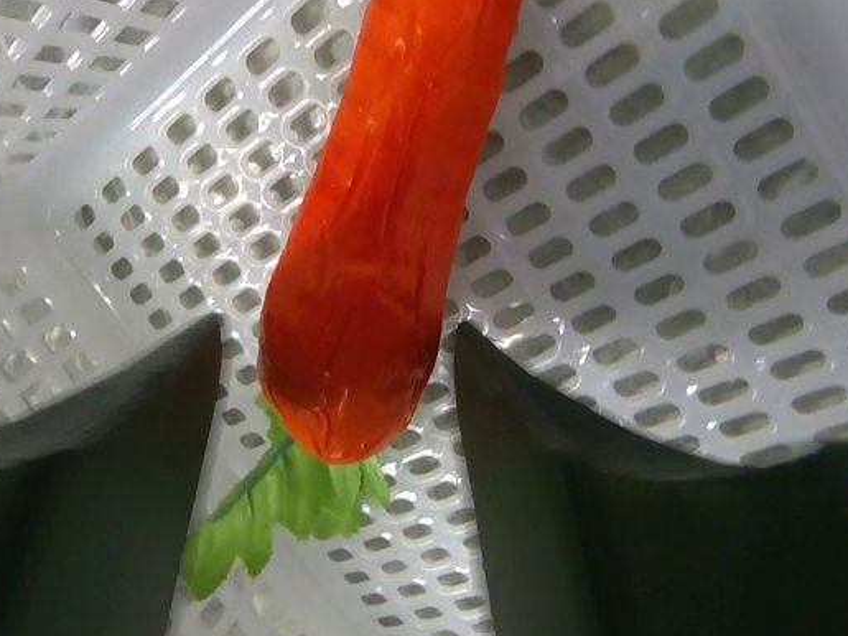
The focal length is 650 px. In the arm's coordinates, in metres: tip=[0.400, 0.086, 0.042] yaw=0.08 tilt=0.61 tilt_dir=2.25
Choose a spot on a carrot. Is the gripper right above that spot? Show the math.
Carrot: at (356, 290)
Spot straight below the gripper: (333, 333)
Gap right in the picture ≈ 0.011 m
Gap up in the picture ≈ 0.018 m
Picture right, in the arm's axes = (cos(yaw), sin(yaw)) = (cos(0.08), sin(0.08)) = (0.997, 0.080)
Picture up, in the arm's axes = (-sin(yaw), cos(yaw)) = (-0.080, 0.997)
Move = gap right * picture right + gap up * picture up = 0.011 * (0.997, 0.080) + 0.018 * (-0.080, 0.997) = (0.010, 0.019) m
Target = tip + move = (0.400, 0.086) + (0.010, 0.019) = (0.410, 0.105) m
Length of the move = sqrt(0.010^2 + 0.019^2) = 0.021 m
Lined up (within 0.02 m)? 0.021 >= 0.02, so no
